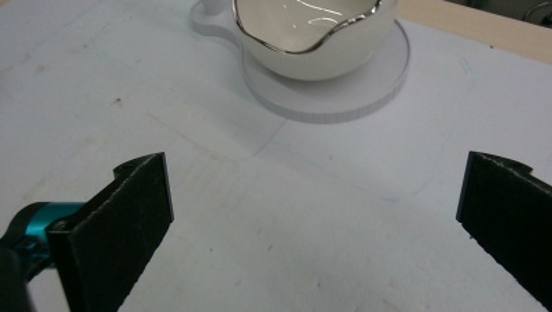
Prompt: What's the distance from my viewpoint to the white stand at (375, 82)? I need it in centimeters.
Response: Roughly 27.1 cm.

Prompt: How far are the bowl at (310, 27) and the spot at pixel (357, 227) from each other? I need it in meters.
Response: The distance is about 0.203 m.

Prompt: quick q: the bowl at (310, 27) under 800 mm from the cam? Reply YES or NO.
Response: YES

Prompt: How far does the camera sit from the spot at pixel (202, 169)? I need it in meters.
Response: Looks like 0.264 m.

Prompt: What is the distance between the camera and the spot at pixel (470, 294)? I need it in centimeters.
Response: 19.5 cm from the camera.

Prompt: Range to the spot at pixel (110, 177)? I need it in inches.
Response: Somewhere near 10.6 in.

